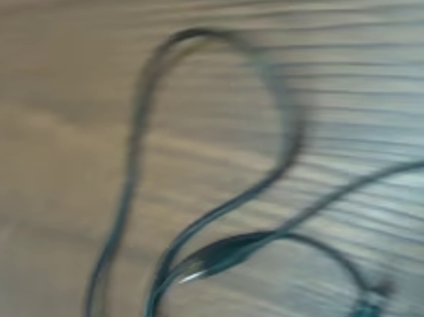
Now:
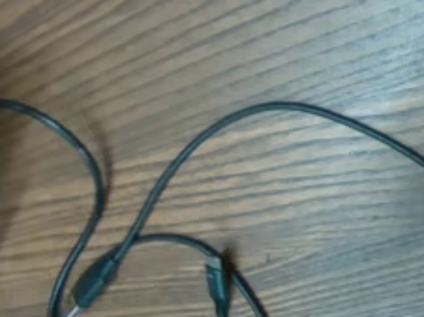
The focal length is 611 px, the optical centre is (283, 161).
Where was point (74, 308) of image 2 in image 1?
[193, 273]
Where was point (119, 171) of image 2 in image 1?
[300, 163]
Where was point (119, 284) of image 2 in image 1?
[247, 268]
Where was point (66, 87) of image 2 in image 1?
[286, 59]
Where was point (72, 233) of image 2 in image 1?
[218, 199]
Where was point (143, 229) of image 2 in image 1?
[297, 228]
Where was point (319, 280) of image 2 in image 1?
out of view
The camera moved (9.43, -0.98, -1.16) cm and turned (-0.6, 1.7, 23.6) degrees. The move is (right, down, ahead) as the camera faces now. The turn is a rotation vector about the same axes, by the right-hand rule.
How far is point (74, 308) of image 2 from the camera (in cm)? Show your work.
Match in image 1: (193, 273)
Lens distortion: small
Without the rotation = (193, 273) rotated by (0.6, -1.7, -23.6) degrees = (226, 297)
Parallax in x = 226 - 74 = 152 px
Pixels from centre = 226 - 283 = -57 px
Depth = (focal length · move right - pixels from centre · move ahead) / parallax = (611 · 9.43 - (-57) · (-1.16)) / 152 = (5761.73 - 66.12) / 152 = 5695.61 / 152 = 37.5 cm
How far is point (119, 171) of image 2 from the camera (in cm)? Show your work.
Match in image 1: (300, 163)
Lens distortion: small
Without the rotation = (300, 163) rotated by (0.6, -1.7, -23.6) degrees = (280, 153)
Parallax in x = 280 - 119 = 161 px
Pixels from centre = 280 - 283 = -3 px
Depth = (focal length · move right - pixels from centre · move ahead) / parallax = (611 · 9.43 - (-3) · (-1.16)) / 161 = (5761.73 - 3.48) / 161 = 5758.25 / 161 = 35.8 cm
